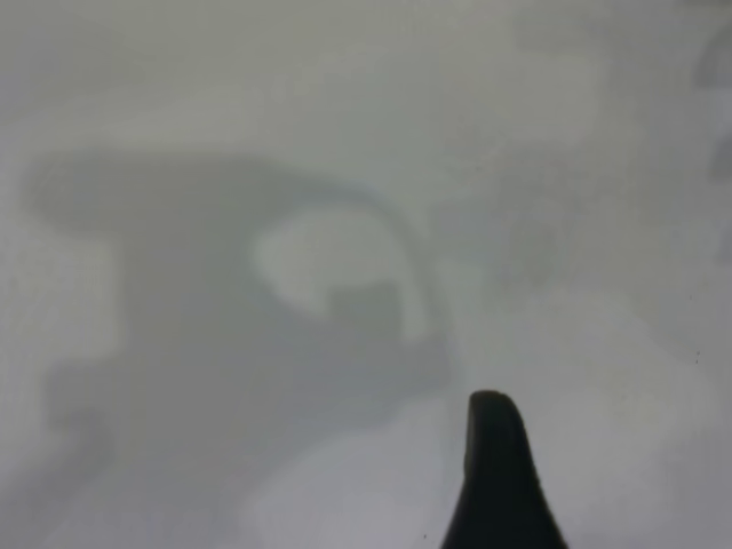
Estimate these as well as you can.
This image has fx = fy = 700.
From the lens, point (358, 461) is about 28.7 cm away.
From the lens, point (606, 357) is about 31.4 cm away.
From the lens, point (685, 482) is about 32.8 cm away.
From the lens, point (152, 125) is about 25.9 cm away.
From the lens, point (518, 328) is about 30.2 cm away.
